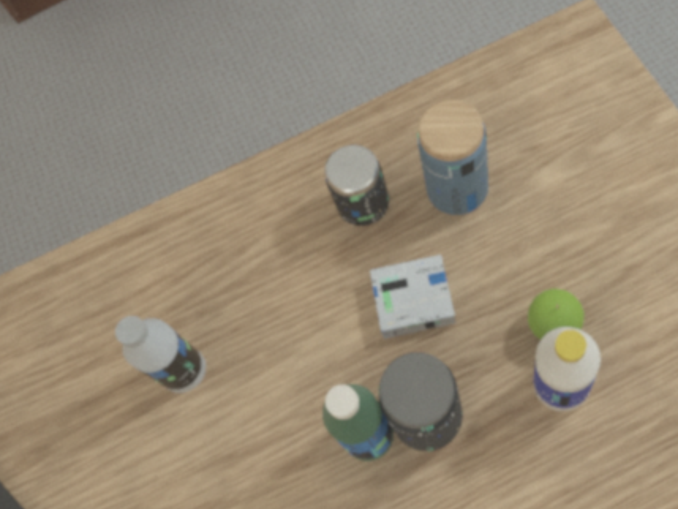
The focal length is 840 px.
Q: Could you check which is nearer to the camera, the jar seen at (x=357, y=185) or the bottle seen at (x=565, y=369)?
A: Going with the bottle.
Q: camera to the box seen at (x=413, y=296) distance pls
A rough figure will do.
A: Close to 38 inches.
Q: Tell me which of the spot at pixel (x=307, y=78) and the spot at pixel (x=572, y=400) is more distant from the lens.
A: I think the spot at pixel (x=307, y=78).
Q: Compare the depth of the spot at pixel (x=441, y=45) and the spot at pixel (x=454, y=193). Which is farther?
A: It's the spot at pixel (x=441, y=45).
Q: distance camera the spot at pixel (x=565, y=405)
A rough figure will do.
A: I'd say 35 inches.
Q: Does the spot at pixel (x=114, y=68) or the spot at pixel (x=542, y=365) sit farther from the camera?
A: I think the spot at pixel (x=114, y=68).
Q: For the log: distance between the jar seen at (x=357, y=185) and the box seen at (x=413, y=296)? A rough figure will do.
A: 6 inches or so.
